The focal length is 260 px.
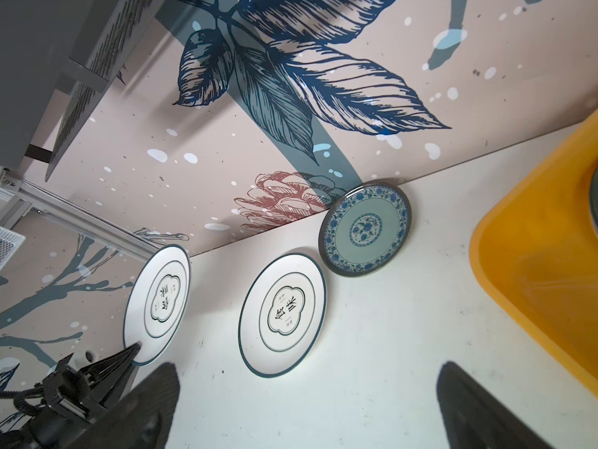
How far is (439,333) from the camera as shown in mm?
273

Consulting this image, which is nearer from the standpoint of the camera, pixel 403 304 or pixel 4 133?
pixel 4 133

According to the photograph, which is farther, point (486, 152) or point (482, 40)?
point (486, 152)

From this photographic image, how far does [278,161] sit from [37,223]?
23.26 inches

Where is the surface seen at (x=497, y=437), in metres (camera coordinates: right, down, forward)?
(0.050, 0.050, 0.064)

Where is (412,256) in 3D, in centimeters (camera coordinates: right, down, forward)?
(14.6, 3.8, 33.5)

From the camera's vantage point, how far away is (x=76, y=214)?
25.69 inches

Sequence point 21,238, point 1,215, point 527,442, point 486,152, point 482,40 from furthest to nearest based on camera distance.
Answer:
point 1,215 > point 21,238 > point 486,152 > point 482,40 > point 527,442

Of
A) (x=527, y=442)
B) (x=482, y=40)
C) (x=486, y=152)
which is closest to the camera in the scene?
(x=527, y=442)

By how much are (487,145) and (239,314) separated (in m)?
0.467

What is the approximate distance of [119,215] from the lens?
2.169 ft

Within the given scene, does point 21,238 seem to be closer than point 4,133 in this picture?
No

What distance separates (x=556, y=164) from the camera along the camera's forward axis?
215mm

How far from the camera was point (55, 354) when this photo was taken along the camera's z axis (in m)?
0.592

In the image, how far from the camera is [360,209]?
1.389ft

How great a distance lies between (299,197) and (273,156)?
9.4 centimetres

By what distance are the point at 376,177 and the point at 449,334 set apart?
0.240 m

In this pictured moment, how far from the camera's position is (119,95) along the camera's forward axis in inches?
15.49

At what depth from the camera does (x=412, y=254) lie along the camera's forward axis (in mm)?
335

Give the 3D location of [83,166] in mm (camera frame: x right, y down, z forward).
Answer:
(-424, -108, 535)

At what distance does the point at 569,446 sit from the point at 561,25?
0.337m

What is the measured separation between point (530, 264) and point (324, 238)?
0.850 ft

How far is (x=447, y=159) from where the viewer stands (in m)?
0.368
